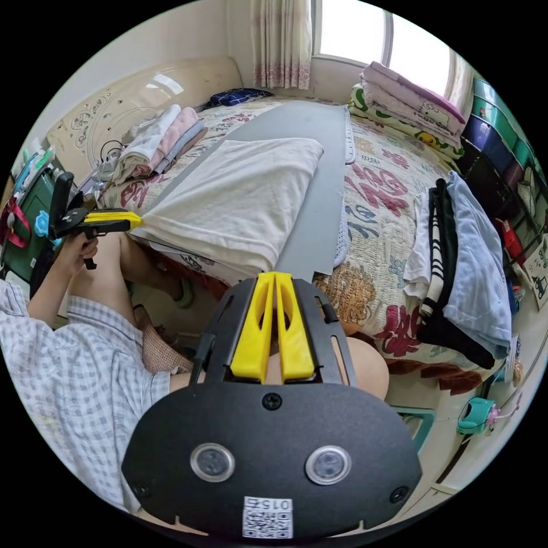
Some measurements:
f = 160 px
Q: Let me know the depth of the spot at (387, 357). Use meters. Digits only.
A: 0.317
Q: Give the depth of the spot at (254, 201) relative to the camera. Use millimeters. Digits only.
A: 303
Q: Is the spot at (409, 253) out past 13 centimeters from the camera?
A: Yes
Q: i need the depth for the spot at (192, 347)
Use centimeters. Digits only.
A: 72.3
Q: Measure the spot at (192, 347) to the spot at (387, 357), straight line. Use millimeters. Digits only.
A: 820
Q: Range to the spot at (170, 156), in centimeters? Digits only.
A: 47.8
